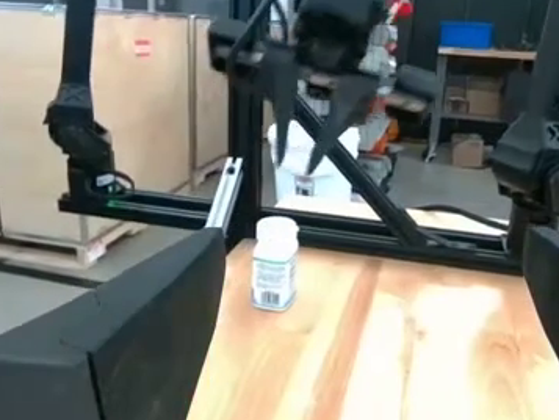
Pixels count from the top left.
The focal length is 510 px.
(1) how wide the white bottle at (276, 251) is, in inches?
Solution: 1.6
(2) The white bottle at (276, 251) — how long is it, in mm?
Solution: 90
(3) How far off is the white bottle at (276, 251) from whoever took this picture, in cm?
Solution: 48.4
